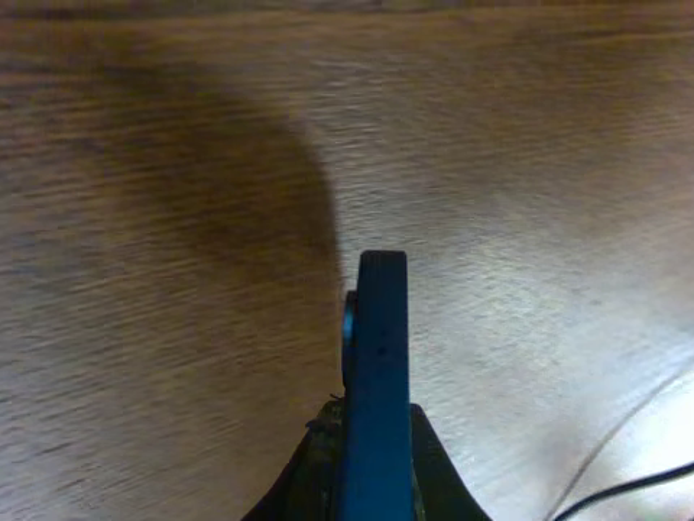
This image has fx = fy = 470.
- I need to know which is nearer the camera, the spot at (349,28) or the spot at (232,497).
- The spot at (349,28)
- From where this photo was taken, how far away is the spot at (551,35)? In millimetres, please.
- 90 mm
- In the actual world, the spot at (589,353) is how far from the spot at (232,497)? In millimetres, please.
- 129 mm
- Report the depth value at the spot at (636,282). In millimetres, please.
- 155 mm
